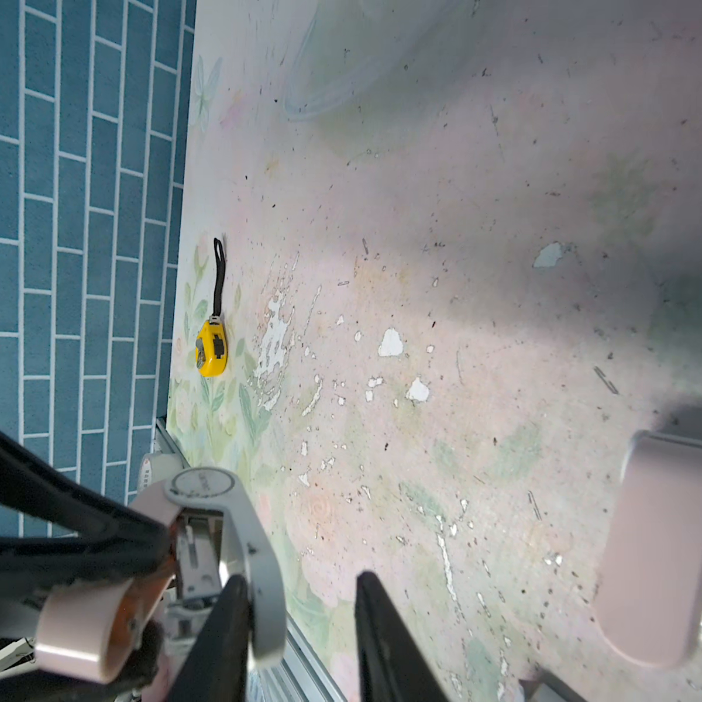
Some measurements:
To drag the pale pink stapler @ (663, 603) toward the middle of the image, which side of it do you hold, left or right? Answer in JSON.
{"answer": "left"}

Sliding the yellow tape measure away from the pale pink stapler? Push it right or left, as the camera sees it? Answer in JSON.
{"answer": "left"}

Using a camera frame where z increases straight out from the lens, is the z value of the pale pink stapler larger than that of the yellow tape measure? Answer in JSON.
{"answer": "no"}

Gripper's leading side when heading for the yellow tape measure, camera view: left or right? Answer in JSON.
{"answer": "left"}

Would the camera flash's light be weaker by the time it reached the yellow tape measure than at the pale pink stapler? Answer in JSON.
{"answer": "yes"}

